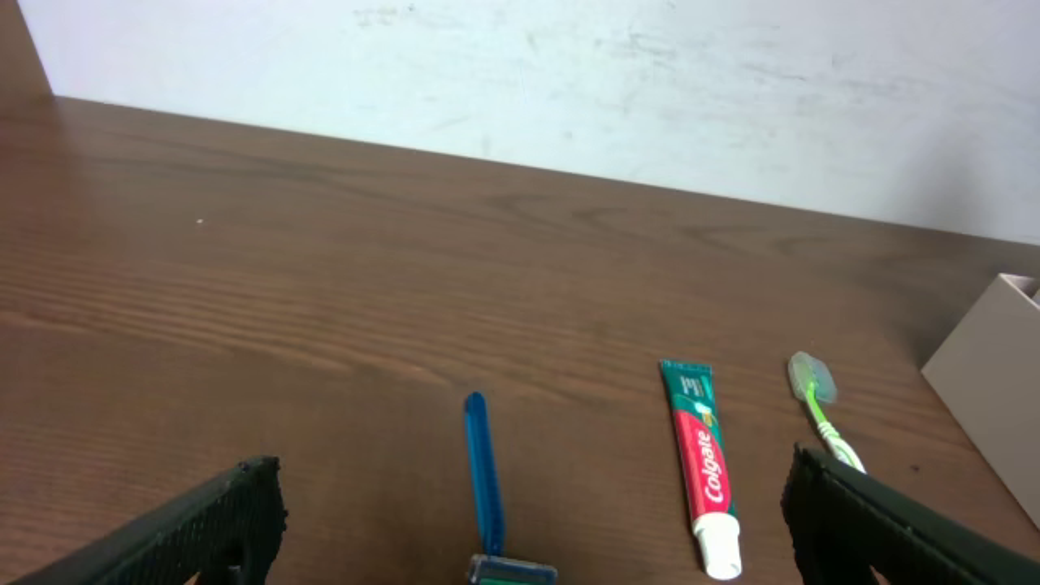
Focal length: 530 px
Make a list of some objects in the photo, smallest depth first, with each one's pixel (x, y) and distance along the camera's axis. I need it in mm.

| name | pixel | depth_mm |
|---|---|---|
| red toothpaste tube | [712, 507] | 261 |
| white box | [987, 371] | 335 |
| green toothbrush | [811, 381] | 349 |

